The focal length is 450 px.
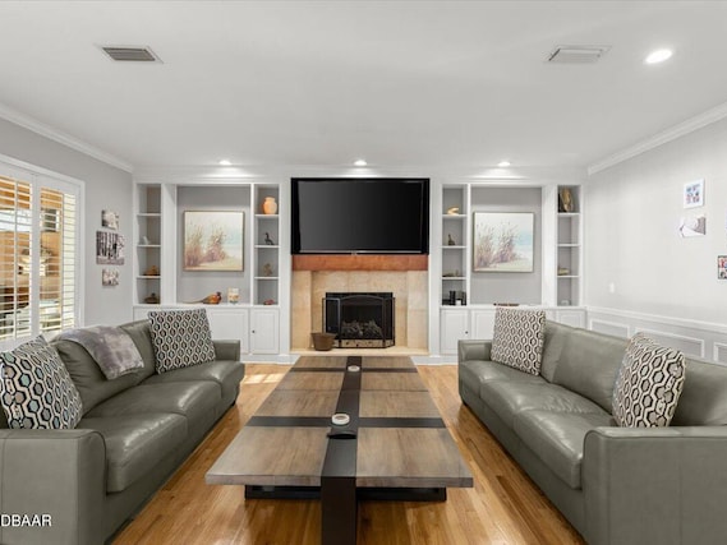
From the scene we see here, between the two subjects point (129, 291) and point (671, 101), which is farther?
point (129, 291)

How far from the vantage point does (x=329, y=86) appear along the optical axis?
10.9ft

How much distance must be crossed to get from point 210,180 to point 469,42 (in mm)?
4298

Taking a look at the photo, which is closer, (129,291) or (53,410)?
(53,410)

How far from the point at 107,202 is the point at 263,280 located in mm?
2189

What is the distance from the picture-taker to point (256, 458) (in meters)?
1.88

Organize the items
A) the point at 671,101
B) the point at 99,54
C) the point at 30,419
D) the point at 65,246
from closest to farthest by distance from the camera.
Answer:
1. the point at 30,419
2. the point at 99,54
3. the point at 671,101
4. the point at 65,246

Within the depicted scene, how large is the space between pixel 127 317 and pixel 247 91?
12.7 ft

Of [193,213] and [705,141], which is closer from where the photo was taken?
[705,141]

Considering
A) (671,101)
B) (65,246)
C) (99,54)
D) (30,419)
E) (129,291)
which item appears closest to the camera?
(30,419)

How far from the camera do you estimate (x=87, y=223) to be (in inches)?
197

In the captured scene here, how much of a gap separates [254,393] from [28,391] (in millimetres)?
2718

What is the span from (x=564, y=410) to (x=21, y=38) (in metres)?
3.98

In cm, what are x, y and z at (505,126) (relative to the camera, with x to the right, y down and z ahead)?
(135, -139, 429)

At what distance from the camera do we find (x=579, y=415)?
2.65 meters

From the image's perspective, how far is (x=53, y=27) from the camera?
2525mm

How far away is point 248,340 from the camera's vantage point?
600 cm

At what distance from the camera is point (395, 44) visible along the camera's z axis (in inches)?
107

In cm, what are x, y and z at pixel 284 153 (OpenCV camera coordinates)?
(-94, -141, 529)

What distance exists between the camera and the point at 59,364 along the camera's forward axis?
7.58 feet

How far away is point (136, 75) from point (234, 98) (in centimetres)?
72

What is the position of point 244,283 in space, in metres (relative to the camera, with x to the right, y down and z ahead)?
(-1.71, 0.17, 6.40)

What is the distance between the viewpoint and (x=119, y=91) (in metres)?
3.43
